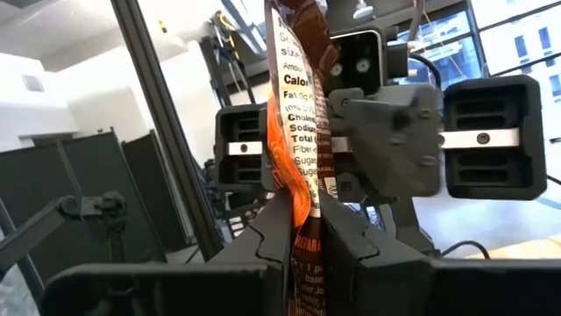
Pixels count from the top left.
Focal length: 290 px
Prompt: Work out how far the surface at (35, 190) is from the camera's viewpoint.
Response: 234.0 cm

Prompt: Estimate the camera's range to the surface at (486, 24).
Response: 415.9 cm

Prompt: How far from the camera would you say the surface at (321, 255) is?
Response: 8.6 cm

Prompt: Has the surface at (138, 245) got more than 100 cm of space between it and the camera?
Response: yes

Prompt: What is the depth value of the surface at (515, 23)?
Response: 410.0 cm

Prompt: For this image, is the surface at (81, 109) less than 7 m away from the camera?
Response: yes

